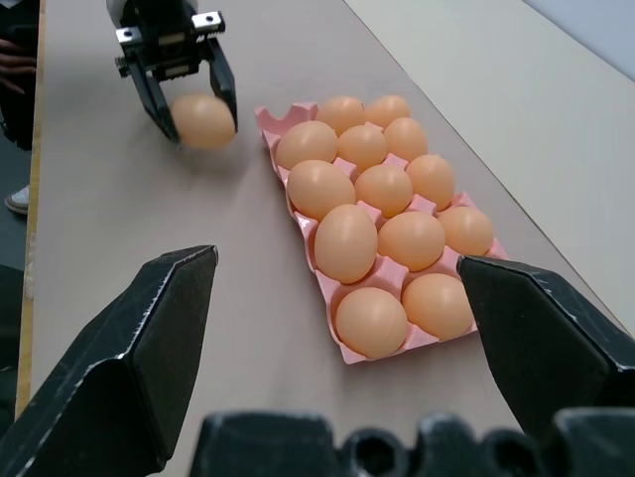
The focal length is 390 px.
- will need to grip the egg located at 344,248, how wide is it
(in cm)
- 3.7 cm
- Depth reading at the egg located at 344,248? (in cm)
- 23.2 cm
